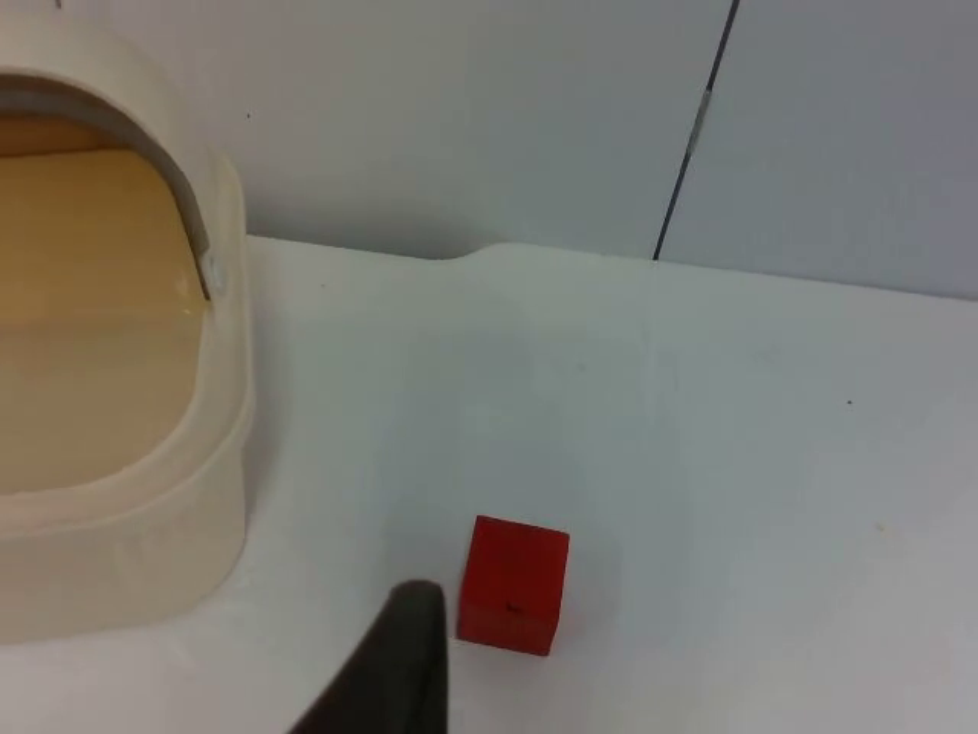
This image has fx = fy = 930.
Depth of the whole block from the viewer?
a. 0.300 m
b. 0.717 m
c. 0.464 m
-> c
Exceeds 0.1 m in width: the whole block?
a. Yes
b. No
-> b
